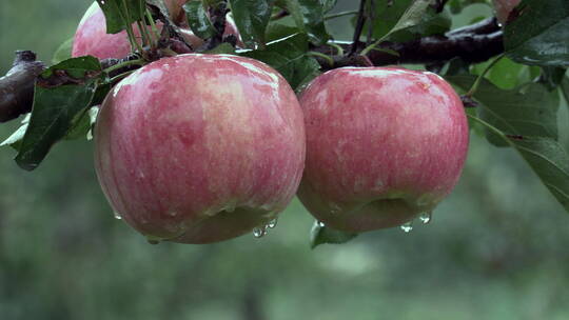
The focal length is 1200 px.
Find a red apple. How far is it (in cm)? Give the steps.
Location: (200, 146)
Edges: (95, 165), (303, 130)
Size in pixels = √((303 − 95)² + (165 − 130)²) = 211 px
Physical size ≈ 8.3 cm
Depth = focal length × physical size / size in pixels = 1200 × 8.3 / 211 = 47.2 cm
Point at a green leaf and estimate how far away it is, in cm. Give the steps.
Location: (58, 107)
Edges: (20, 166), (90, 56)
Size in pixels = √((90 − 20)² + (166 − 56)²) = 130 px
Physical size ≈ 5.2 cm
Depth = focal length × physical size / size in pixels = 1200 × 5.2 / 130 = 48.0 cm
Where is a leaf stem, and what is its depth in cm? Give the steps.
Location: (124, 64)
Edges: (104, 70), (143, 60)
Size in pixels = √((143 − 104)² + (70 − 60)²) = 40 px
Physical size ≈ 1.7 cm
Depth = focal length × physical size / size in pixels = 1200 × 1.7 / 40 = 51.0 cm
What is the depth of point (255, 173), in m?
0.470
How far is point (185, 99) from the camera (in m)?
0.464
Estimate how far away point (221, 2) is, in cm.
51.6
